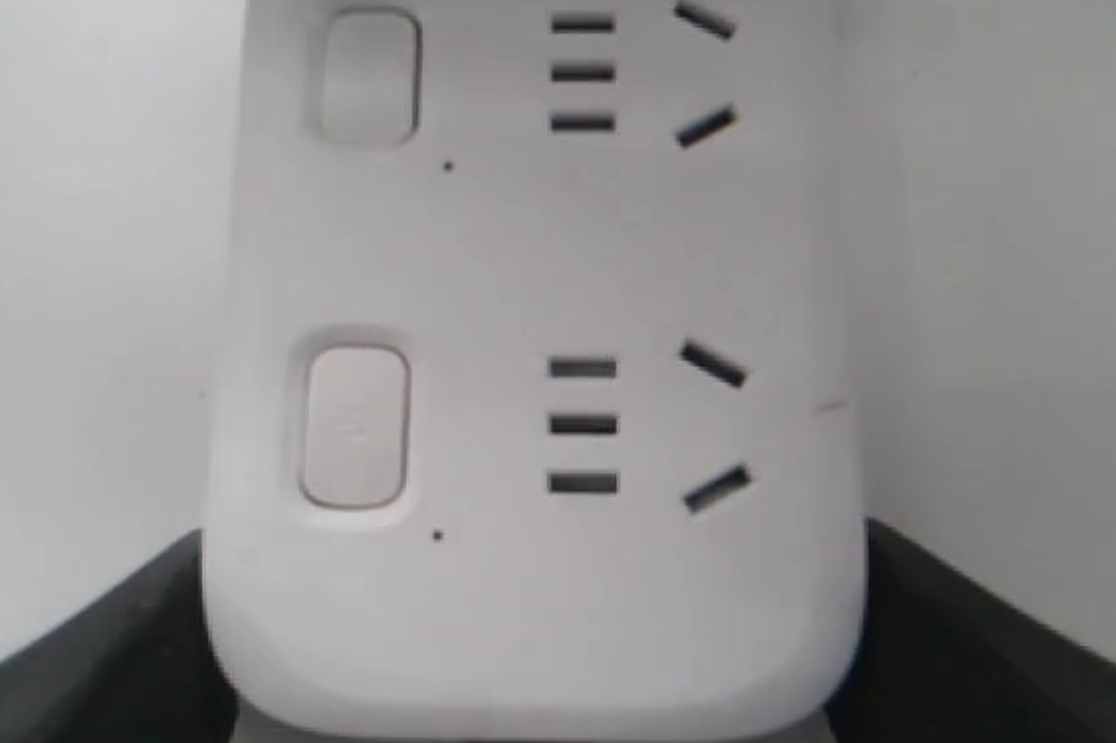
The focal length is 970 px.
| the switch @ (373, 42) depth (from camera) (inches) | 4.7 |
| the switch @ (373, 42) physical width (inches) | 0.4 |
